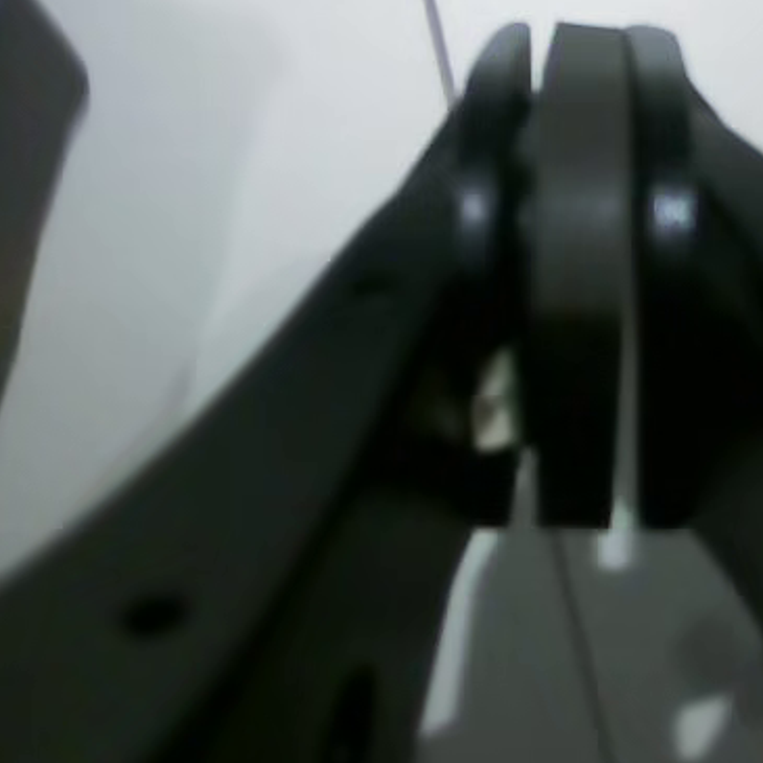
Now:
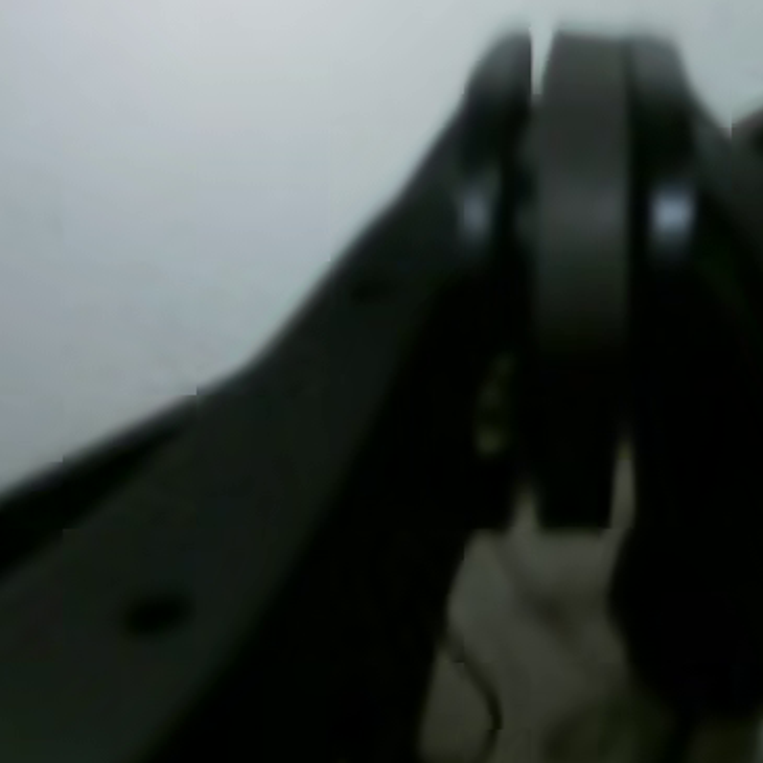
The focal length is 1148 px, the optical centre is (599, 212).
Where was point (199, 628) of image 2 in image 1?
on the gripper
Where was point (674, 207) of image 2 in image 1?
on the gripper
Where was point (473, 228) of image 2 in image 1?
on the gripper
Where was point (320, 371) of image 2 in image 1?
on the gripper
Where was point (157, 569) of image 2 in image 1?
on the gripper
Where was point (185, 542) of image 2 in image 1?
on the gripper
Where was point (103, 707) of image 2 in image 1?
on the gripper
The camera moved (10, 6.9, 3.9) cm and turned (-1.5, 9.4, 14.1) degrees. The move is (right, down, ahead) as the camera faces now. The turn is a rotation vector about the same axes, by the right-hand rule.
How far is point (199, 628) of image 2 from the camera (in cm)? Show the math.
Same point in image 1: it moves with the camera, so can't triangulate
Estimated depth ≈ 5.6 cm
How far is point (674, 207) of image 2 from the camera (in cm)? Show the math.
Same point in image 1: it moves with the camera, so can't triangulate
Estimated depth ≈ 9.6 cm
